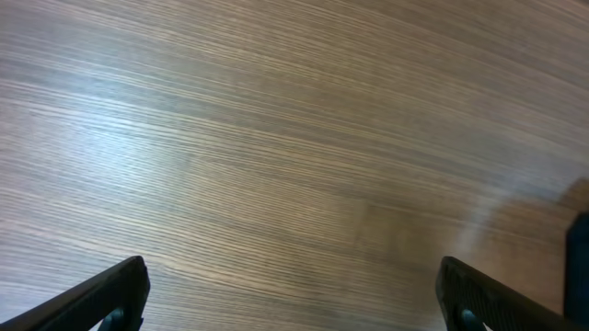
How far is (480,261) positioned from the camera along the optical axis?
296 mm

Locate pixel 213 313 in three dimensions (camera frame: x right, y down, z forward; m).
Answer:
(-0.068, 0.125, 0.251)

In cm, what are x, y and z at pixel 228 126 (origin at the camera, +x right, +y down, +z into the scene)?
(-5.8, -3.5, 26.0)

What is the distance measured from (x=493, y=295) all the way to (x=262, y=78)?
9.39 inches

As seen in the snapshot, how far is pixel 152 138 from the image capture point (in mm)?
249

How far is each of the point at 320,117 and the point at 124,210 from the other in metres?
0.185

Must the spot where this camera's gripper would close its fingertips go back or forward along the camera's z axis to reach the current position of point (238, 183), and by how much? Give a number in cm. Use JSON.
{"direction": "forward", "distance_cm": 16.4}

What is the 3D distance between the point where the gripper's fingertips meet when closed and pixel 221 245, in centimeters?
17.4

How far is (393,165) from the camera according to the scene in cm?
28.5

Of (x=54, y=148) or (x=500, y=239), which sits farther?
(x=500, y=239)

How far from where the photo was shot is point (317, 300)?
26.6cm

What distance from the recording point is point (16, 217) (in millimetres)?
229

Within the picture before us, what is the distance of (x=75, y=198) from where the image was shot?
0.237 meters

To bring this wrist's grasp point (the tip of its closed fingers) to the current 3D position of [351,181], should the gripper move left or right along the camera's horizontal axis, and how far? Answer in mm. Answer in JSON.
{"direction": "right", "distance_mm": 53}

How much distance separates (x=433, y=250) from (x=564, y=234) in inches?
6.11

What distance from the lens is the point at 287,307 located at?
10.29 inches

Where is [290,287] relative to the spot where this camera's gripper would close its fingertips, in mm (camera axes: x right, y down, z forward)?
(-3, 73, 167)

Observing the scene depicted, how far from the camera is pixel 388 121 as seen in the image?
0.286 meters

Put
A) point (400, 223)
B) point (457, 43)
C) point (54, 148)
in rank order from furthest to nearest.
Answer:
point (457, 43) → point (400, 223) → point (54, 148)

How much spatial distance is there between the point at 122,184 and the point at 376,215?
223mm

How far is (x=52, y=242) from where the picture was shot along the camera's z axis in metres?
0.233

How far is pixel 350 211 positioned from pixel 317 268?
59 mm

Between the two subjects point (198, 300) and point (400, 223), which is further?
point (400, 223)

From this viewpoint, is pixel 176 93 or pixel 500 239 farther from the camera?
pixel 500 239

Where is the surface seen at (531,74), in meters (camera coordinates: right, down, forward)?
(0.254, -0.098, 0.317)

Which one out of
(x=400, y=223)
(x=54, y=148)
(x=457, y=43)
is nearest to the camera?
(x=54, y=148)

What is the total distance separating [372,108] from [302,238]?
138 millimetres
